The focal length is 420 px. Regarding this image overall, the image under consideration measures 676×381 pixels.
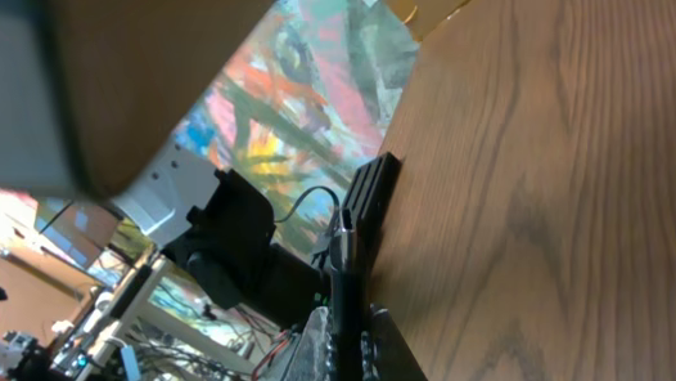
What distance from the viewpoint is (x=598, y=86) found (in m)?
0.318

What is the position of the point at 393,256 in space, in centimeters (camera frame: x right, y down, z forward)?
(5.2, 6.2, 39.1)

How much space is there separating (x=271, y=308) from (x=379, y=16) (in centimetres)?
62.2

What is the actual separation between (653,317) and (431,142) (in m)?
0.308

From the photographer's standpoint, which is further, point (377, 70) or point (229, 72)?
point (229, 72)

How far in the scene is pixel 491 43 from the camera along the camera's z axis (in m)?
0.517

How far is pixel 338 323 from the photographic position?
82 mm

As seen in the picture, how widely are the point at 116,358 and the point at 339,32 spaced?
1.194 meters

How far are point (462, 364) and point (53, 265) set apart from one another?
13.766ft

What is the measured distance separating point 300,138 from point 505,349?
953 mm

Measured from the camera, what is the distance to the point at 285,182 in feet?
4.342

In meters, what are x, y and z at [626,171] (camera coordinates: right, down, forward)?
(0.176, -0.011, 0.252)

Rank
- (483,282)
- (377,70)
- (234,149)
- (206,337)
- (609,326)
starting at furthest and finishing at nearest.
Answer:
(206,337)
(234,149)
(377,70)
(483,282)
(609,326)

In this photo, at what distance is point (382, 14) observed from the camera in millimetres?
786

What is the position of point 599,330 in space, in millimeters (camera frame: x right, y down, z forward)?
(131, 70, 208)

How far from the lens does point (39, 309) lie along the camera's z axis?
3.506 m

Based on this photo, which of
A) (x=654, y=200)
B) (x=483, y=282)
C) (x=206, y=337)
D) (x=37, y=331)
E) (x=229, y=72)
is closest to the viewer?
(x=654, y=200)

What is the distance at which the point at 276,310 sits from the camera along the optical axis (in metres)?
0.369

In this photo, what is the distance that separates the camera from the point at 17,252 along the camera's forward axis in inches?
140.16

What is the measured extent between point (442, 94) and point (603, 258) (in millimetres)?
344

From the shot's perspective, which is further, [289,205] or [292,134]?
[289,205]

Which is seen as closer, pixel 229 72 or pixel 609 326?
pixel 609 326

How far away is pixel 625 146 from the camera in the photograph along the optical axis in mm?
264
